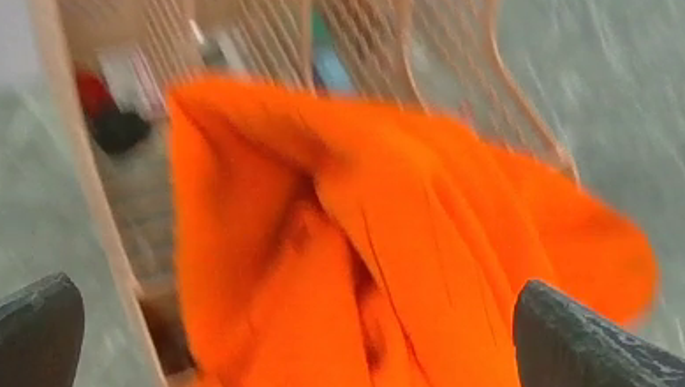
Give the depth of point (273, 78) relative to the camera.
About 64.3cm.
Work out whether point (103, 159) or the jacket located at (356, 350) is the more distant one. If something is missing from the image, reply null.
Point (103, 159).
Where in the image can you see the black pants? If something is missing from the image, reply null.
null
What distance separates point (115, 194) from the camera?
About 56.9cm.
